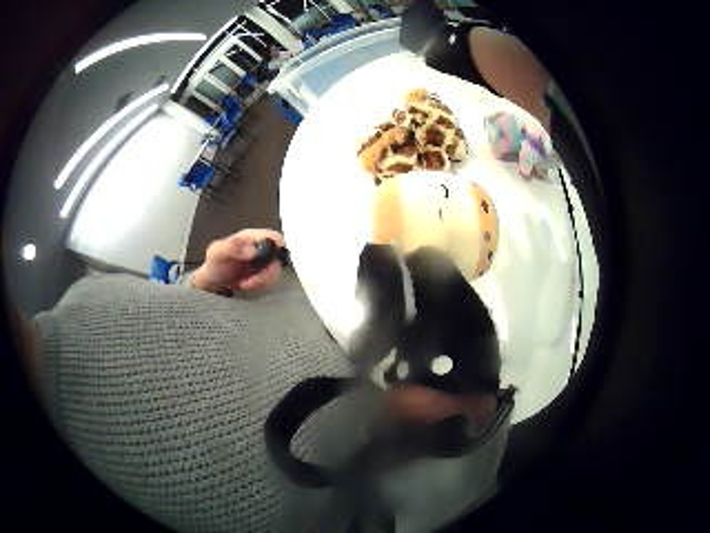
| point column 398, row 165 depth from viewpoint | 197 millimeters |
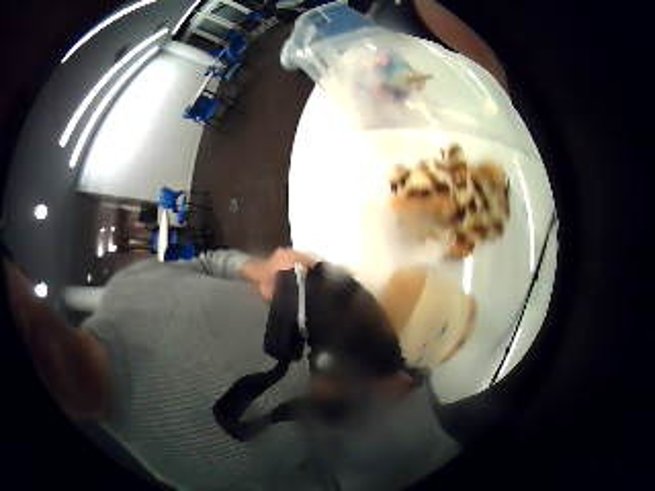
| point column 306, row 254 depth from viewpoint | 284 millimeters |
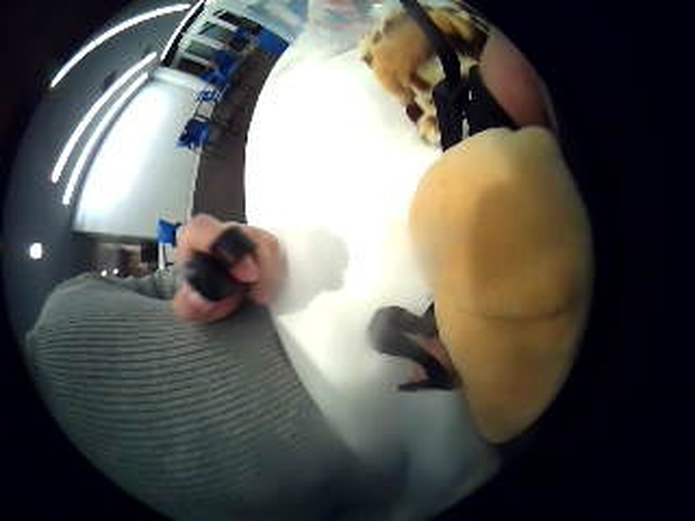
| point column 335, row 220 depth from viewpoint | 119 millimeters |
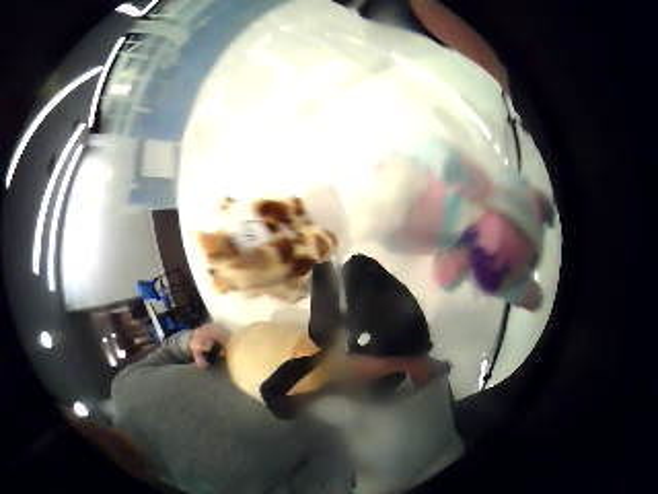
| point column 221, row 326 depth from viewpoint | 313 millimeters |
